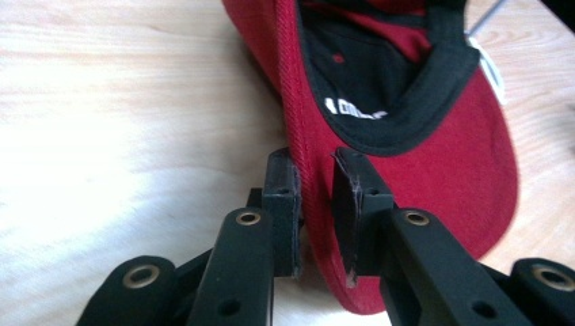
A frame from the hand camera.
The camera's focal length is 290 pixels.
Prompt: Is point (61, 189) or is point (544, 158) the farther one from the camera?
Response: Point (544, 158)

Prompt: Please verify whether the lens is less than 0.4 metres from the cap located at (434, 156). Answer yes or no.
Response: Yes

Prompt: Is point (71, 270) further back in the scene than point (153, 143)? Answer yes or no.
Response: No

